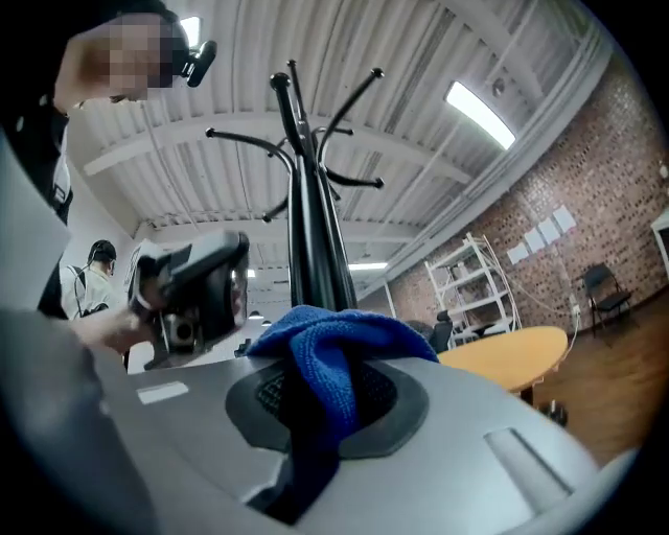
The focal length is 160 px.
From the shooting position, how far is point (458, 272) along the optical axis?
2.672 metres

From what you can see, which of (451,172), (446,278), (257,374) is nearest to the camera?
(257,374)

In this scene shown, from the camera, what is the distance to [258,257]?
3.649m

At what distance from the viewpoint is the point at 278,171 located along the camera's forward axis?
5.996ft

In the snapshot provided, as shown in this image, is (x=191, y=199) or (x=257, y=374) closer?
(x=257, y=374)

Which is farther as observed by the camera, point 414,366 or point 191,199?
point 191,199

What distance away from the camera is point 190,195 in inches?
66.83

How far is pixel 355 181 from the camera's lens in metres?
0.233

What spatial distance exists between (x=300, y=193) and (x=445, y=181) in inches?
126.00

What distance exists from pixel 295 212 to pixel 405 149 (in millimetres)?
1992

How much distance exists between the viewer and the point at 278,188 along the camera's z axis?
2072mm

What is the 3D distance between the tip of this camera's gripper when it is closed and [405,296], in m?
4.741

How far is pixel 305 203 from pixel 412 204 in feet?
10.488

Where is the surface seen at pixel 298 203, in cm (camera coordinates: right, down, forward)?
(-4.1, -7.5, 18.4)

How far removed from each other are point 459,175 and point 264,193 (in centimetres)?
286.7

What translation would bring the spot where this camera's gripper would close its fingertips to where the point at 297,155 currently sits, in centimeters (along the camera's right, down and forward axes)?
(-4.6, -22.1, 10.5)

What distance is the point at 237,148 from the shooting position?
1397 mm

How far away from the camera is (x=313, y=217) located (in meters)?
0.170

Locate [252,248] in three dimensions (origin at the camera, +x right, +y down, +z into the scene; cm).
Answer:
(-173.9, -36.1, 324.3)

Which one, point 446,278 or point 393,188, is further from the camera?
point 446,278

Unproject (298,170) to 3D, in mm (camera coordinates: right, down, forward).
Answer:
(-48, -135, 205)

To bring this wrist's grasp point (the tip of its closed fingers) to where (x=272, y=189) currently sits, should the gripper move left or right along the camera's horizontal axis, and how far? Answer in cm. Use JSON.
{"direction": "left", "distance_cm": 84.5}

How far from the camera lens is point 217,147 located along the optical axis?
129.7 centimetres

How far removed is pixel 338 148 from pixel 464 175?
1896mm

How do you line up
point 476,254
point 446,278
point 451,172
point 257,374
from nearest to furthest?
point 257,374 < point 451,172 < point 476,254 < point 446,278

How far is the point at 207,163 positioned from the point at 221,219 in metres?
1.060

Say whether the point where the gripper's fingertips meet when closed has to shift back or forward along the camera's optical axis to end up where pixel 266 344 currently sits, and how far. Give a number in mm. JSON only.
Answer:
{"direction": "back", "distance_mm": 24}
